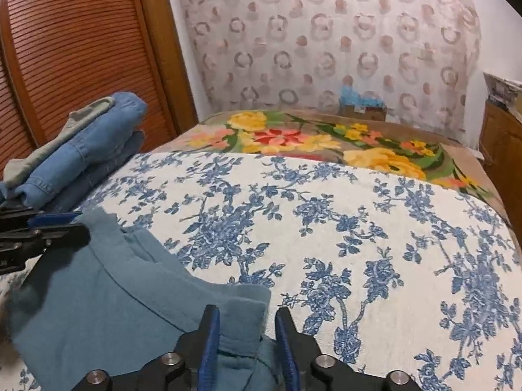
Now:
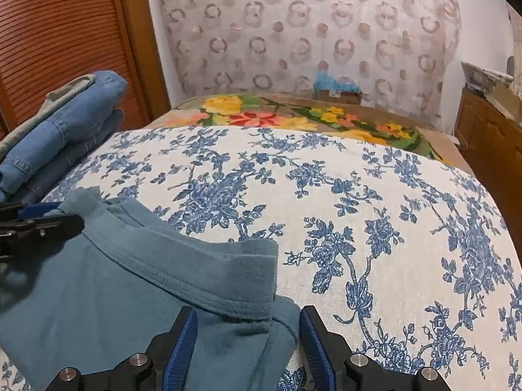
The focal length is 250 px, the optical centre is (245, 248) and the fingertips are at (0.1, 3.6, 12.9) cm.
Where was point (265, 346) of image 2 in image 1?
[247, 382]
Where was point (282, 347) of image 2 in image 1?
[263, 386]
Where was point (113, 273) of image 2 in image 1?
[121, 299]
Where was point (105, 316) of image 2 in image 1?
[114, 341]
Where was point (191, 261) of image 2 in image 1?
[190, 300]
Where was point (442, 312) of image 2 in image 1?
[433, 360]
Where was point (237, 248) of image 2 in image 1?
[233, 290]
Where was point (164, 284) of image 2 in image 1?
[165, 314]
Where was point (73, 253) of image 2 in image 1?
[85, 275]
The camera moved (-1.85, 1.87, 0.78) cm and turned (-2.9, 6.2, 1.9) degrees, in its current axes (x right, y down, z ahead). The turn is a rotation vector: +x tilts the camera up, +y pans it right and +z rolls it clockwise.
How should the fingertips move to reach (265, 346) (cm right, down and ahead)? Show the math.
In image 1: (247, 382)
Lens distortion: large, but it has little effect on this depth
Without the rotation = (247, 382) rotated by (2.9, -6.2, -1.9) degrees = (224, 367)
Shift in x = 224 − 265 = -41 px
Pixels from centre = 224 − 245 = -21 px
Depth = (focal length × move right − pixels from centre × move ahead) ÷ shift = (250 × (-1.85) − (-21) × 0.78) ÷ (-41) = (-462.5 − (-16.38)) ÷ (-41) = -446.12 ÷ (-41) = 10.9 cm
Right of the camera ≈ 0.9 cm
Down from the camera ≈ 4.5 cm
Offset = (right, down, depth) − fingertips = (0.9, 4.5, 10.9) − (0.1, 3.6, 12.9) = (0.8, 0.9, -2.0) cm
Would closing now pinch that exact spot? yes
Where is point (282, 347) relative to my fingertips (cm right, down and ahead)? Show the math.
In image 1: (263, 386)
Lens distortion: large, but it has little effect on this depth
Without the rotation = (263, 386) rotated by (2.9, -6.2, -1.9) degrees = (240, 369)
Shift in x = 240 − 282 = -42 px
Pixels from centre = 240 − 245 = -5 px
Depth = (focal length × move right − pixels from centre × move ahead) ÷ shift = (250 × (-1.85) − (-5) × 0.78) ÷ (-42) = (-462.5 − (-3.9)) ÷ (-42) = -458.6 ÷ (-42) = 10.9 cm
Right of the camera ≈ 1.7 cm
Down from the camera ≈ 4.6 cm
Offset = (right, down, depth) − fingertips = (1.7, 4.6, 10.9) − (0.1, 3.6, 12.9) = (1.6, 1.0, -2.0) cm
Would closing now pinch that exact spot? yes
